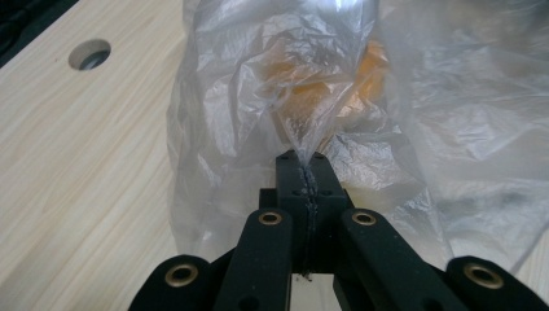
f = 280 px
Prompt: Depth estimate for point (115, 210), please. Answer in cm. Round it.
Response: 24

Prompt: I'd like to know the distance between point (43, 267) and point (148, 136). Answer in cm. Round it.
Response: 13

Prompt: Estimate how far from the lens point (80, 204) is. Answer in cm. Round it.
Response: 24

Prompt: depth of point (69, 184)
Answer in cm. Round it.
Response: 25

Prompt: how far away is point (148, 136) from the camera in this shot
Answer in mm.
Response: 270

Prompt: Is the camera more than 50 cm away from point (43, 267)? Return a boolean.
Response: false

